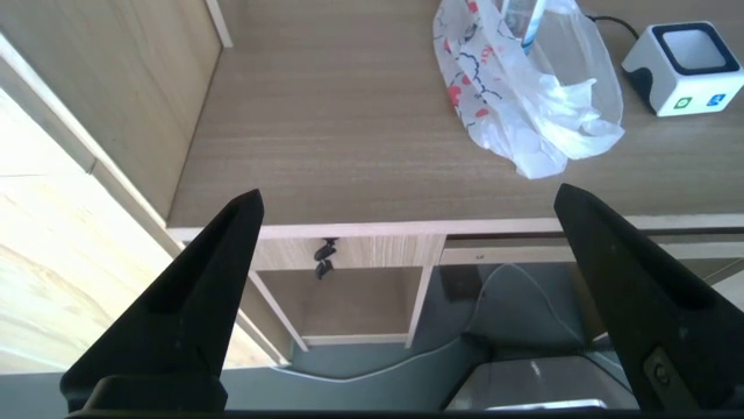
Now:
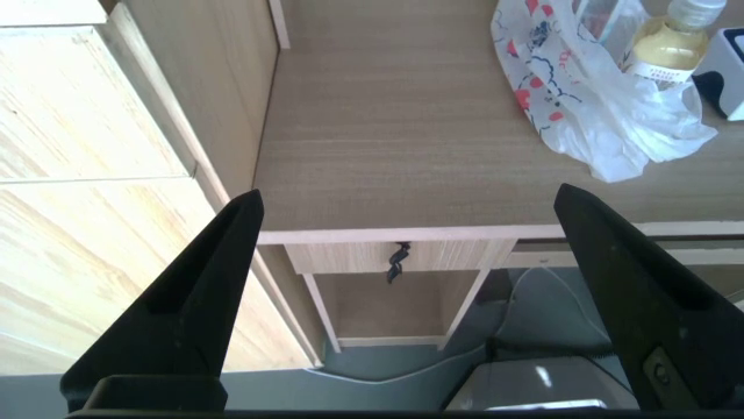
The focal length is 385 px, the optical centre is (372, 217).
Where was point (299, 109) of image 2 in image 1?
[234, 108]
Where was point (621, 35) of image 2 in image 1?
[558, 32]
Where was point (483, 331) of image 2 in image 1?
[452, 328]
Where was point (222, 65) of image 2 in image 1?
[132, 64]
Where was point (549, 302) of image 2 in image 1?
[517, 299]
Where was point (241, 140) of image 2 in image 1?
[161, 137]
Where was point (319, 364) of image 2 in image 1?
[285, 363]
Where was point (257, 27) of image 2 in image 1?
[189, 26]
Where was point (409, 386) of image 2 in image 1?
[375, 384]
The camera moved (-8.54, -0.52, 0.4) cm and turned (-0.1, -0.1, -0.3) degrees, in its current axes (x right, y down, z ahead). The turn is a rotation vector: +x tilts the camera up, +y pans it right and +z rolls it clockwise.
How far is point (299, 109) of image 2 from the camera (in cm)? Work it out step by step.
Same point in image 1: (234, 108)
Lens distortion: small
Corrected for the turn = (234, 108) rotated by (0.1, 0.1, 0.3) degrees = (235, 107)
Shift in x = 235 − 299 = -64 px
Pixels from centre = 235 − 372 = -137 px
Depth = (focal length × move right − pixels from centre × move ahead) / shift = (385 × (-8.54) − (-137) × 0.4) / (-64) = (-3287.9 − (-54.8)) / (-64) = -3233.1 / (-64) = 50.5 cm
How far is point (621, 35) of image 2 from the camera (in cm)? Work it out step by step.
Same point in image 1: (558, 32)
Lens distortion: small
Corrected for the turn = (558, 32) rotated by (0.1, 0.1, 0.3) degrees = (560, 32)
Shift in x = 560 − 621 = -61 px
Pixels from centre = 560 − 372 = 188 px
Depth = (focal length × move right − pixels from centre × move ahead) / shift = (385 × (-8.54) − 188 × 0.4) / (-61) = (-3287.9 − 75.2) / (-61) = -3363.1 / (-61) = 55.1 cm
